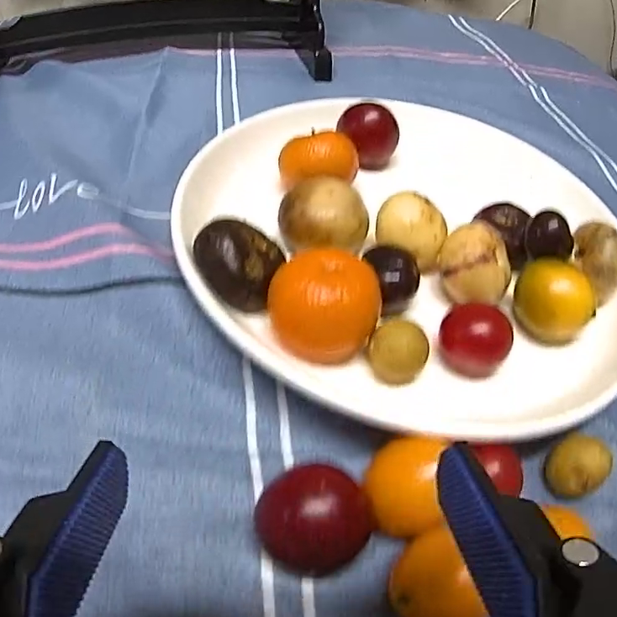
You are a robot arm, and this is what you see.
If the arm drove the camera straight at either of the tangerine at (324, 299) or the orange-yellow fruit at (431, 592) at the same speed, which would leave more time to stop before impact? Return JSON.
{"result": "the tangerine"}
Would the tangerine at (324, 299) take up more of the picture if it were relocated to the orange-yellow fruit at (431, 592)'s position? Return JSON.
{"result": "yes"}
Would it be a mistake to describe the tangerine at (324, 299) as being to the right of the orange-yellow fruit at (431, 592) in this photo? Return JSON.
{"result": "yes"}
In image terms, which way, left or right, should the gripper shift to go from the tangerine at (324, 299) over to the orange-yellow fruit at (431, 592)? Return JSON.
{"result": "right"}
